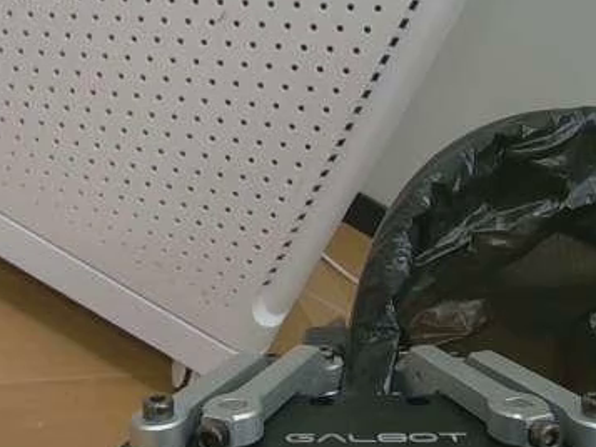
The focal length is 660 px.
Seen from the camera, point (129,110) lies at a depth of 512 millimetres.
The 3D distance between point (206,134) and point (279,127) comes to 59 millimetres.
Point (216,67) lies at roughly 477 millimetres from the camera.
